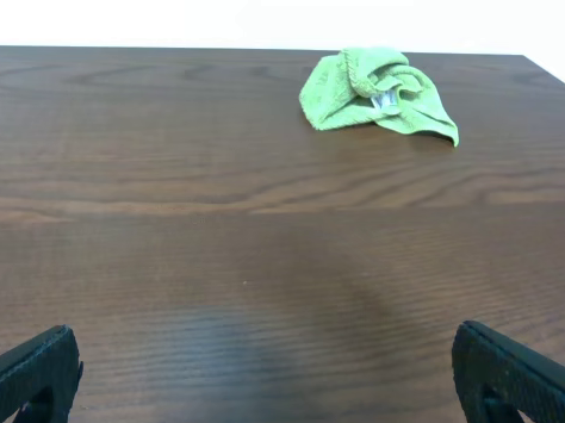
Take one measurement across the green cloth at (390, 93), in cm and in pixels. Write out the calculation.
True size ≈ 14.9 cm
Endpoints: (307, 83), (438, 99)
Size in pixels = sqrt((438 - 307)^2 + (99 - 83)^2) = 132 px
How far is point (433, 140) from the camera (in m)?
0.43
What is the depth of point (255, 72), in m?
0.52
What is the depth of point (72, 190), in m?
0.33
